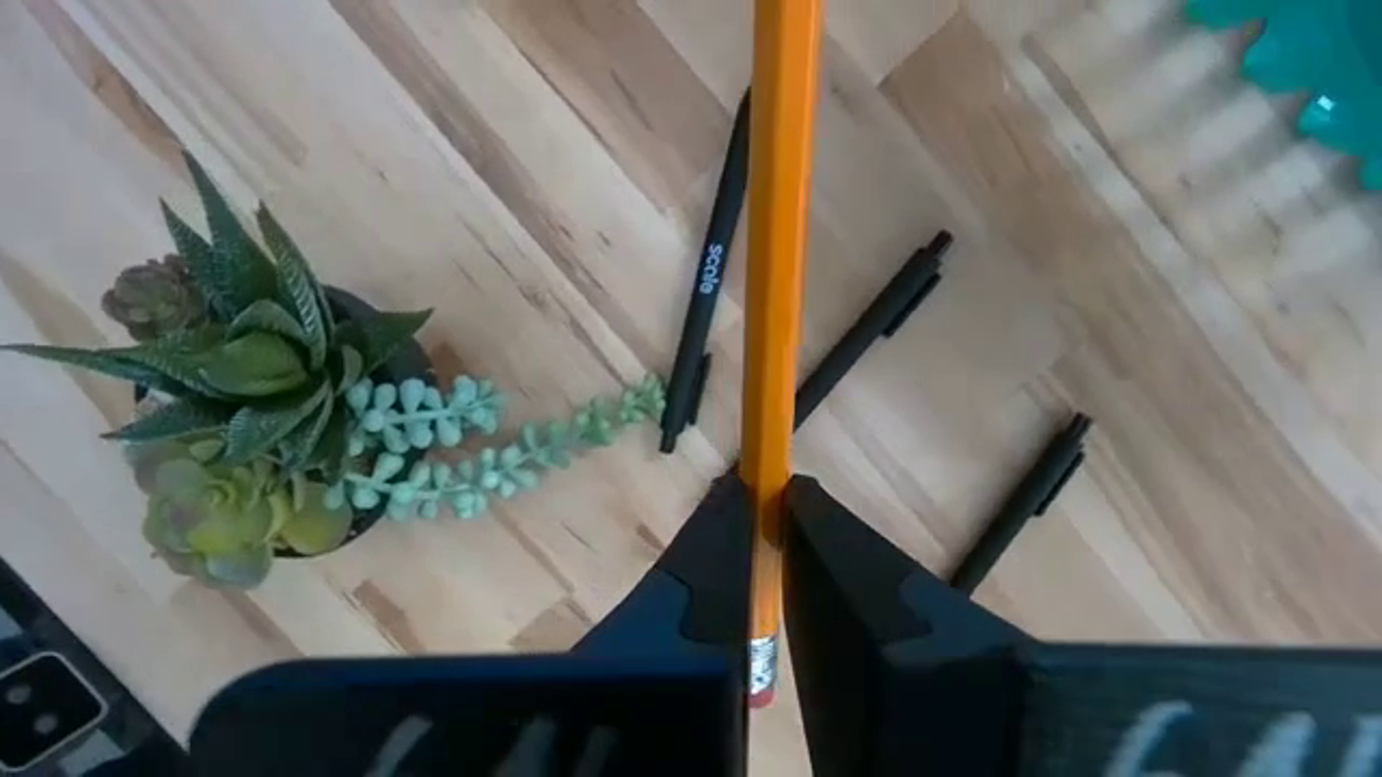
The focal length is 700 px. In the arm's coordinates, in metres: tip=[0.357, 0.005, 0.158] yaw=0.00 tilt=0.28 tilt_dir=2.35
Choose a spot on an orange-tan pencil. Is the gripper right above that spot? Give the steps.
Orange-tan pencil: at (780, 214)
Spot straight below the gripper: (817, 370)
Offset right in the image ≈ 0.002 m
Offset up in the image ≈ 0.043 m
Image right, in the arm's axes = (cos(yaw), sin(yaw)) = (cos(0.00), sin(0.00)) = (1.000, 0.000)
Image up, in the arm's axes = (-sin(yaw), cos(yaw)) = (0.000, 1.000)
Move = offset right · image right + offset up · image up = 0.002 · (1.000, 0.000) + 0.043 · (0.000, 1.000) = (0.002, 0.043) m
New position = tip + move = (0.357, 0.005) + (0.002, 0.043) = (0.359, 0.048) m
Distance to move = √(0.002² + 0.043²) = 0.043 m
Lined up (within 0.02 m)? 0.043 ≥ 0.02, so no
